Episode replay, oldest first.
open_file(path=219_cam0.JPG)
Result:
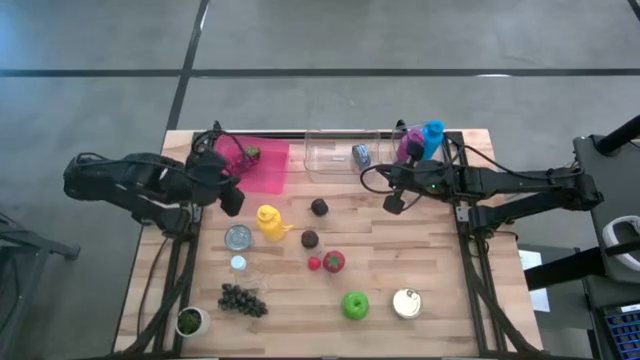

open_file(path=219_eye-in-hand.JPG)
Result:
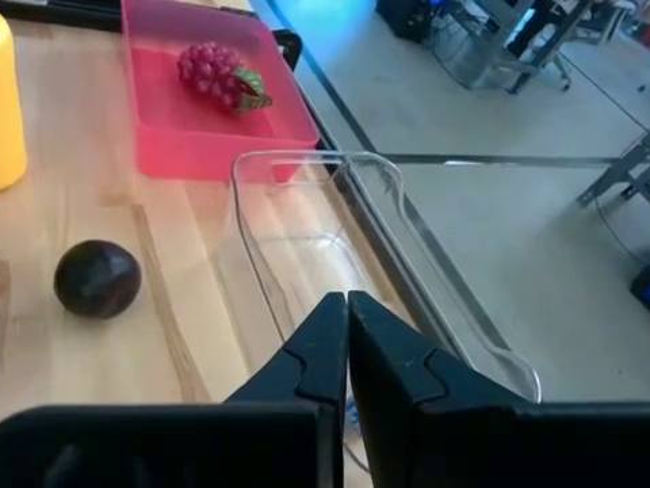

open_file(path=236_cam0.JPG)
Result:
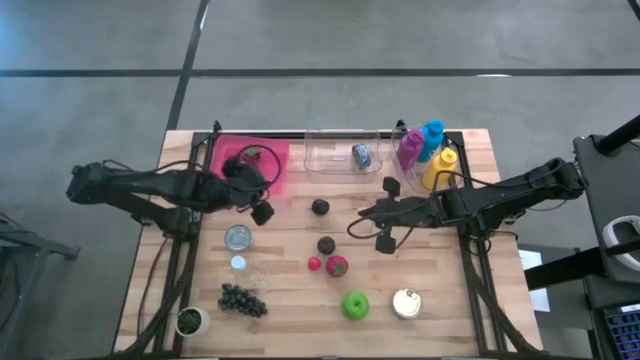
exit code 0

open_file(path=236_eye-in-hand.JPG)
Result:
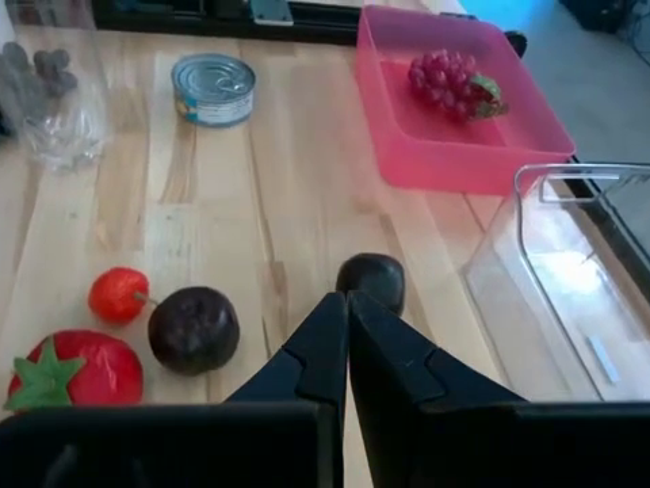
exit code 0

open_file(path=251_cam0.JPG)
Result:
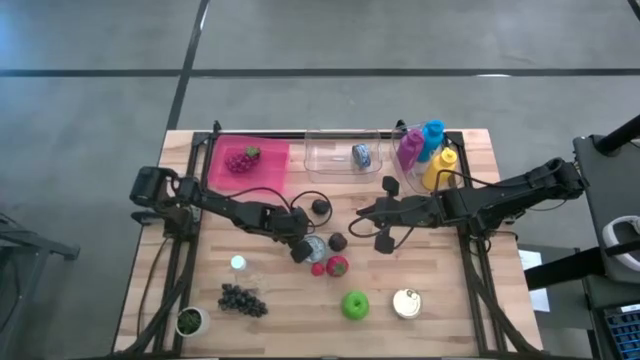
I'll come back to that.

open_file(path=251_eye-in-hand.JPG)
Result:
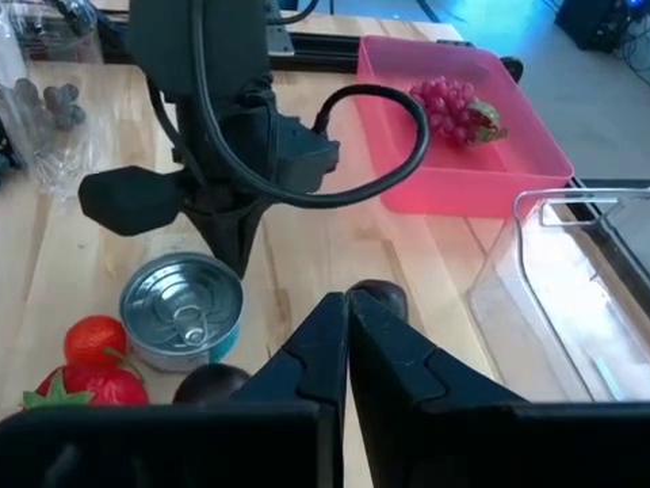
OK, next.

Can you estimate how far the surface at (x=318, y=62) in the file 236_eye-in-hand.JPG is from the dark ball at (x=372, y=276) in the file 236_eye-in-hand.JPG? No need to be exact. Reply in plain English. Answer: The distance of the dark ball at (x=372, y=276) in the file 236_eye-in-hand.JPG from the surface at (x=318, y=62) in the file 236_eye-in-hand.JPG is about 0.4 meters.
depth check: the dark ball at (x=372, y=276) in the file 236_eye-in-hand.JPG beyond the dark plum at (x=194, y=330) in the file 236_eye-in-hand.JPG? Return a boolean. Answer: true
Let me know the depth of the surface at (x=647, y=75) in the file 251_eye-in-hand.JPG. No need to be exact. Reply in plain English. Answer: The distance between the lens and the surface at (x=647, y=75) in the file 251_eye-in-hand.JPG is 2.9 meters.
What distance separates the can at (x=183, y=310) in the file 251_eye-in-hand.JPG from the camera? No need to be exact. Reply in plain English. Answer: The depth of the can at (x=183, y=310) in the file 251_eye-in-hand.JPG is 0.3 meters.
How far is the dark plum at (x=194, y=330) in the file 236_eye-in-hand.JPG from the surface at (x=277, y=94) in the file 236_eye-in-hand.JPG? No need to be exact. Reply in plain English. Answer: From the dark plum at (x=194, y=330) in the file 236_eye-in-hand.JPG to the surface at (x=277, y=94) in the file 236_eye-in-hand.JPG it is 0.3 meters.
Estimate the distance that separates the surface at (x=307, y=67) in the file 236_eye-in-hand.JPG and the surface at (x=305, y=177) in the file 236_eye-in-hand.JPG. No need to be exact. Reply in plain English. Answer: The Euclidean distance from the surface at (x=307, y=67) in the file 236_eye-in-hand.JPG to the surface at (x=305, y=177) in the file 236_eye-in-hand.JPG measures 0.2 meters.
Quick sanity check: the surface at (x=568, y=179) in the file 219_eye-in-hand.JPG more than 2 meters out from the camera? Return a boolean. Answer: true
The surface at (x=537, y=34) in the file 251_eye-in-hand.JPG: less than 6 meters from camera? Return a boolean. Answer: true
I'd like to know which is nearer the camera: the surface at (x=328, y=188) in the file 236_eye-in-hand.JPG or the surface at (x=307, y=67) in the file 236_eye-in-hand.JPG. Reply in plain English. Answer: For the surface at (x=328, y=188) in the file 236_eye-in-hand.JPG versus the surface at (x=307, y=67) in the file 236_eye-in-hand.JPG, closer to the camera is the surface at (x=328, y=188) in the file 236_eye-in-hand.JPG.
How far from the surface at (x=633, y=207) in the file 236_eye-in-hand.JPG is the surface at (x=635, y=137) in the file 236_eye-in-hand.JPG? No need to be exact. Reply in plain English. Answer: A straight line from the surface at (x=635, y=137) in the file 236_eye-in-hand.JPG to the surface at (x=633, y=207) in the file 236_eye-in-hand.JPG would be 2.2 meters long.
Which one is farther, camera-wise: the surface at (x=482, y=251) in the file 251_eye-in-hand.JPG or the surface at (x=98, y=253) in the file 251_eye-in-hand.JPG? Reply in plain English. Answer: Between the surface at (x=482, y=251) in the file 251_eye-in-hand.JPG and the surface at (x=98, y=253) in the file 251_eye-in-hand.JPG, the one lying at greater depth is the surface at (x=482, y=251) in the file 251_eye-in-hand.JPG.
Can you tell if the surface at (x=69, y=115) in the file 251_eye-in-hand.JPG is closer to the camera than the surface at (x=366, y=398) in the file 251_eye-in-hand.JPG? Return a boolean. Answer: false
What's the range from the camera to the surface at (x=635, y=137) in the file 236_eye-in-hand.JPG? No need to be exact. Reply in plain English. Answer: Relative to the camera, the surface at (x=635, y=137) in the file 236_eye-in-hand.JPG sits at a depth of 2.2 meters.
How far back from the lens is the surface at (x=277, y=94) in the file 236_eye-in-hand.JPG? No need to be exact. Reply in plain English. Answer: The surface at (x=277, y=94) in the file 236_eye-in-hand.JPG is at a depth of 0.5 meters.
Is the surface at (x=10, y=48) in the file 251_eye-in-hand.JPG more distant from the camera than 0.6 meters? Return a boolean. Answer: false
